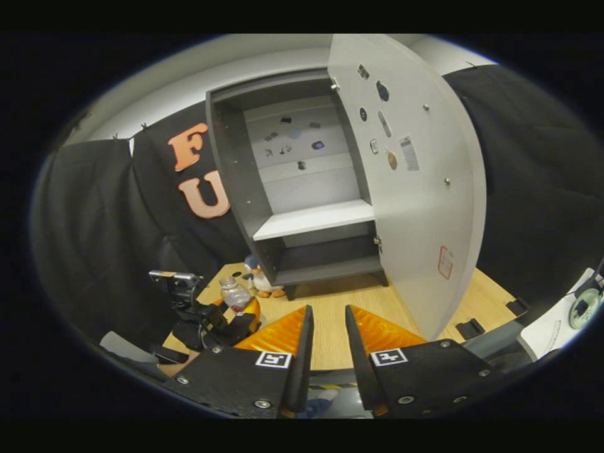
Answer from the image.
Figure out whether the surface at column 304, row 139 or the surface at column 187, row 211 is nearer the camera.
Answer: surface at column 304, row 139
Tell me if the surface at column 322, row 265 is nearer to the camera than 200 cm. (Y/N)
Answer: Y
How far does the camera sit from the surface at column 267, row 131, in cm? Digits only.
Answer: 75.5
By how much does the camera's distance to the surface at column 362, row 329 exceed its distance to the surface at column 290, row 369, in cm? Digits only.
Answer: 3.8
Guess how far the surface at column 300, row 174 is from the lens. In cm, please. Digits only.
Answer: 84.0
